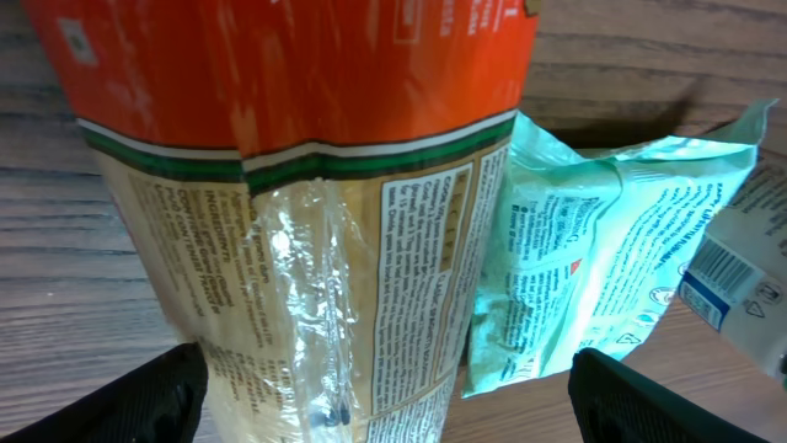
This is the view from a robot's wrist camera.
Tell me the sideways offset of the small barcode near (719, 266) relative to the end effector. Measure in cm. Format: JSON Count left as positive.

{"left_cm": -9.9}

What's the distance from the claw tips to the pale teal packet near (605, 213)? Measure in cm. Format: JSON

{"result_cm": 7.0}

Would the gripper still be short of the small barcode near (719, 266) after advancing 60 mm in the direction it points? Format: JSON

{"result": false}

